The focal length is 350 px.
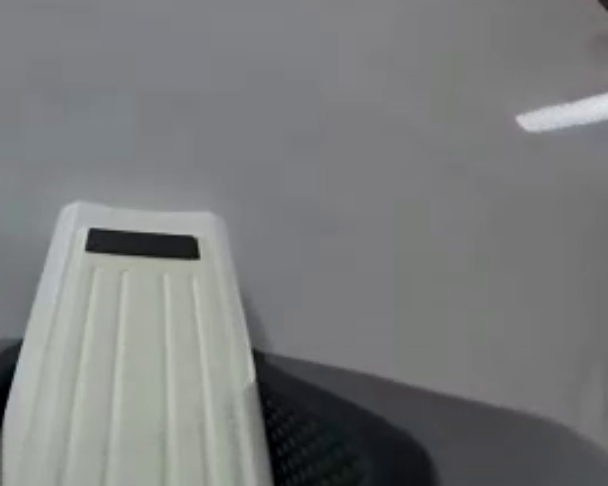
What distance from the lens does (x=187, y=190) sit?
0.109 m

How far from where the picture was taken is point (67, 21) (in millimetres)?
86

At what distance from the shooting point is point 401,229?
0.141 meters

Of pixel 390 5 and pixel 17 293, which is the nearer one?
pixel 17 293

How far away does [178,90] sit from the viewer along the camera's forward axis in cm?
10.4

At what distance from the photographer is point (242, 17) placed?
0.112 metres

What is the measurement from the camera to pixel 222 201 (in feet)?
0.372

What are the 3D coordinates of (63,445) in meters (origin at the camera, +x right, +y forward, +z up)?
(-0.043, 0.058, -0.045)

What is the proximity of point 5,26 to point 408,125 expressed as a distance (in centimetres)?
16.0

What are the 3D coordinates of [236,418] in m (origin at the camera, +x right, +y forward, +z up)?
(-0.013, 0.080, -0.040)

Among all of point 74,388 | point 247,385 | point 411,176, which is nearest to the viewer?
point 74,388

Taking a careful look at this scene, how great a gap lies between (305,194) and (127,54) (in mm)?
79

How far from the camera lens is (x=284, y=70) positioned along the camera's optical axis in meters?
0.119

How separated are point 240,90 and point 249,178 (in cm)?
3.1

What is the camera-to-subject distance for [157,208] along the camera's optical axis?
0.345ft

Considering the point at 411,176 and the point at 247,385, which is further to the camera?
the point at 411,176

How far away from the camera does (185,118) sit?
10.6 cm

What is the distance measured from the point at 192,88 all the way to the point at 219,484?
11.1 cm

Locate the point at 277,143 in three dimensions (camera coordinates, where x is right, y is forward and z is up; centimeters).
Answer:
(-0.8, 12.0, 3.3)

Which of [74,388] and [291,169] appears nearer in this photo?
[74,388]

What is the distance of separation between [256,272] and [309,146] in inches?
1.86

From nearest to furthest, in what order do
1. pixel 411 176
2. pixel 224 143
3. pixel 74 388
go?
1. pixel 74 388
2. pixel 224 143
3. pixel 411 176
